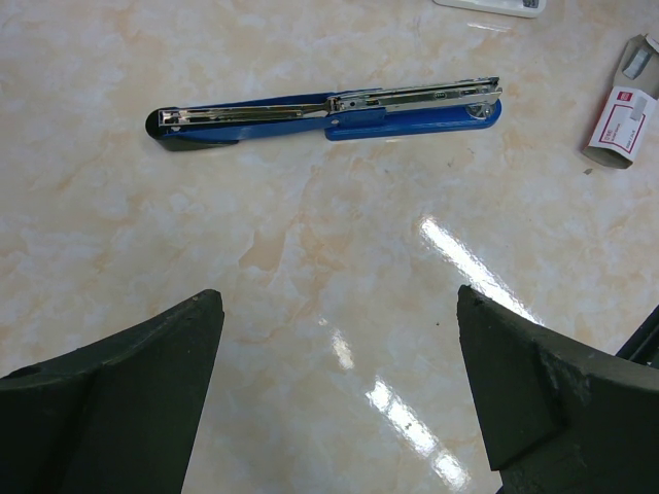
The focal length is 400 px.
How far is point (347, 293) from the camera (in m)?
0.309
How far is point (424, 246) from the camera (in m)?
0.320
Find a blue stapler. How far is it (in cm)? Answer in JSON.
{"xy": [460, 105], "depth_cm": 33.0}
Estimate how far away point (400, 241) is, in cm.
32.0
